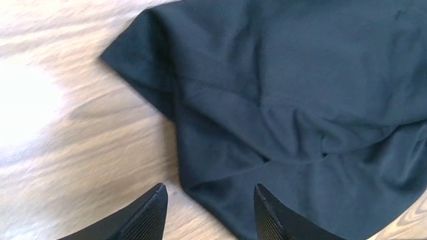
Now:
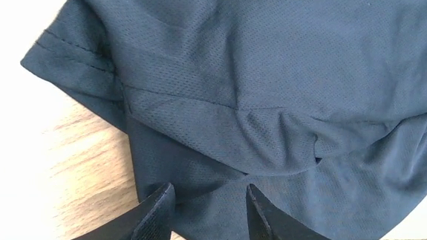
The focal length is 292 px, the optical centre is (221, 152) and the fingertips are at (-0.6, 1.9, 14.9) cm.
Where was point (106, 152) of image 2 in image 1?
[152, 134]
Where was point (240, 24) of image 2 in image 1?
[264, 38]
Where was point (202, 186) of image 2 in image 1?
[228, 168]
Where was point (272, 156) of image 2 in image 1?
[287, 145]
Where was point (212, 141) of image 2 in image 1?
[242, 127]
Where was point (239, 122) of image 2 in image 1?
[262, 115]
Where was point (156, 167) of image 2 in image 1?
[195, 148]
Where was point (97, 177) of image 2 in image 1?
[143, 155]
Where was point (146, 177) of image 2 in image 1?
[187, 155]
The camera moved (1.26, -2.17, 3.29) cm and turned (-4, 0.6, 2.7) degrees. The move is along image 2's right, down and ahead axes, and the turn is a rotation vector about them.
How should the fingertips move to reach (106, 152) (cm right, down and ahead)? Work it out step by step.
In image 1: (152, 134)
Lens distortion: small
Without the rotation = (152, 134) rotated by (4, -0.6, -2.7) degrees = (147, 117)
Parallax in x = 147 - 106 = 41 px
Pixels from centre = 147 - 221 = -74 px
Depth = (focal length · move right - pixels from centre · move ahead) / parallax = (292 · 1.26 - (-74) · 3.29) / 41 = (367.92 - (-243.46)) / 41 = 611.38 / 41 = 14.9 cm
Right of the camera = (x - centre x) · depth / focal length = (106 - 221) · 14.9 / 292 = -5.9 cm
Down from the camera = (y - centre y) · depth / focal length = (152 - 152) · 14.9 / 292 = 0.0 cm
Offset = (right, down, depth) - fingertips = (-5.9, 0.0, 14.9) - (-0.6, 1.9, 14.9) = (-5.3, -1.9, 0.0) cm
Between the fingers? no
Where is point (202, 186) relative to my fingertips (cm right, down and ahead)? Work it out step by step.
In image 1: (228, 168)
Lens distortion: small
Without the rotation = (228, 168) rotated by (4, -0.6, -2.7) degrees = (225, 147)
Parallax in y = 147 - 186 = -39 px
Pixels from centre = 147 - 152 = -5 px
Depth = (focal length · move down - pixels from centre · move ahead) / parallax = (292 · (-2.17) - (-5) · 3.29) / (-39) = (-633.64 - (-16.45)) / (-39) = -617.19 / (-39) = 15.8 cm
Right of the camera = (x - centre x) · depth / focal length = (202 - 221) · 15.8 / 292 = -1.0 cm
Down from the camera = (y - centre y) · depth / focal length = (186 - 152) · 15.8 / 292 = 1.8 cm
Offset = (right, down, depth) - fingertips = (-1.0, 1.8, 15.8) - (-0.6, 1.9, 14.9) = (-0.4, -0.1, 0.9) cm
Between the fingers? maybe
